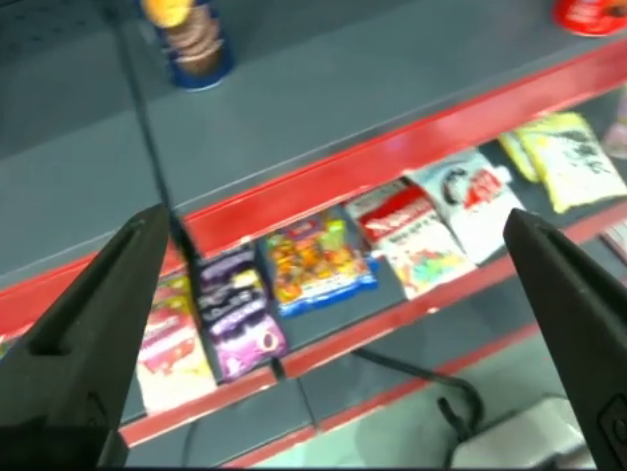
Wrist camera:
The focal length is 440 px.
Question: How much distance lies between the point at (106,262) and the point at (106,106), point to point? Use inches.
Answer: 14.5 in.

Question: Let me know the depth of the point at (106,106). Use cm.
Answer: 41.2 cm.

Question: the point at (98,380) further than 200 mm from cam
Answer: No.

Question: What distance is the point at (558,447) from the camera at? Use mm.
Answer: 836 mm.

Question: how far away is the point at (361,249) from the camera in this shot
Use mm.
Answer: 735 mm.

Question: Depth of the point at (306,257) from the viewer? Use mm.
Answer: 726 mm.

